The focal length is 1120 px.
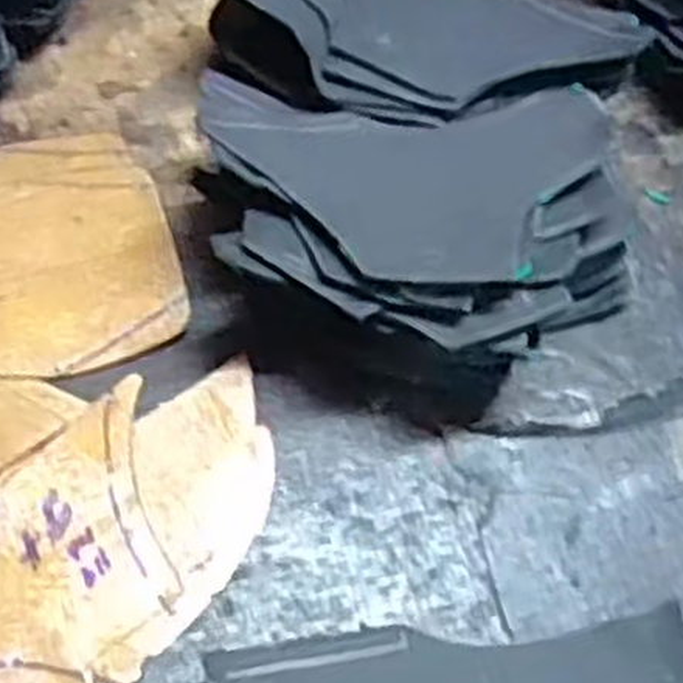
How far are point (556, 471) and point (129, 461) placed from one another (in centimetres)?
15.3

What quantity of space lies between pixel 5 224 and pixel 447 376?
0.184 m

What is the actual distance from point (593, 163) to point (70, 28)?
24.6 centimetres

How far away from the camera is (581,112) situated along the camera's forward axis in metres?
0.430

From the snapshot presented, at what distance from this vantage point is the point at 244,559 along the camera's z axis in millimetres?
382

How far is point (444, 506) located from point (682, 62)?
0.230 m

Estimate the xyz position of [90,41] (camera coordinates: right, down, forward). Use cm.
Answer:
(-11.6, -13.9, 49.8)

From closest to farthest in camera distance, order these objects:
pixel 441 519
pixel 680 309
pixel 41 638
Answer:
pixel 41 638
pixel 441 519
pixel 680 309

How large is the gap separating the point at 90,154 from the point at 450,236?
0.164 meters

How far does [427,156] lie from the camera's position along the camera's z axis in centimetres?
41.4

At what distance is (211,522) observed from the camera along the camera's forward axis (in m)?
0.385

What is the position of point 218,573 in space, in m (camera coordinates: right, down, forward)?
(-0.042, 0.077, 0.377)

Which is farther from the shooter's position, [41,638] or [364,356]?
[364,356]

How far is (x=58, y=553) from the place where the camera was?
0.370m

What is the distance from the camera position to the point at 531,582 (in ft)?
1.290

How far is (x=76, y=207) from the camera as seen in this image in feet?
1.448

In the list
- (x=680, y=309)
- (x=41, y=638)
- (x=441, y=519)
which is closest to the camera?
(x=41, y=638)

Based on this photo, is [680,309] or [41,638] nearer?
[41,638]

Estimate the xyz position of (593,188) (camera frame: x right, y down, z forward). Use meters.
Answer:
(0.092, -0.057, 0.420)

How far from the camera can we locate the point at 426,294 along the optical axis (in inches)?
14.94

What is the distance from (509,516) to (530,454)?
2.6cm

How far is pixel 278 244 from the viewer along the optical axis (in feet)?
1.265
